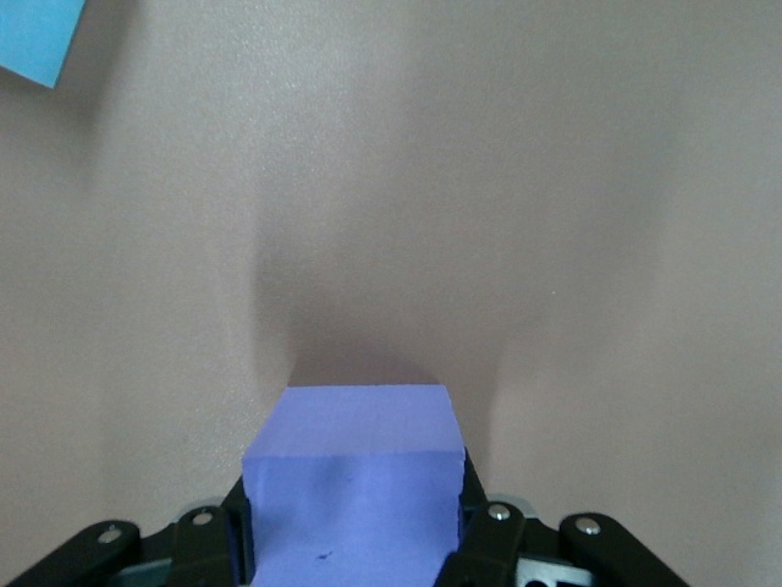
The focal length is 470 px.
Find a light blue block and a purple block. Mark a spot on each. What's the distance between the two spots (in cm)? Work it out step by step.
Light blue block: at (37, 27), depth: about 14.2 cm
Purple block: at (354, 470), depth: about 12.2 cm
Gap across the image: about 16.0 cm
Depth gap = 14.2 - 12.2 = 2.0 cm
Straight-line distance = sqrt(gap across the image^2 + depth gap^2) = sqrt(16.0^2 + 2.0^2) = 16.1 cm
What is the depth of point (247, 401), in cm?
17.6
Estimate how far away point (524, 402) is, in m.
0.183
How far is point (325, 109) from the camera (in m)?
0.165
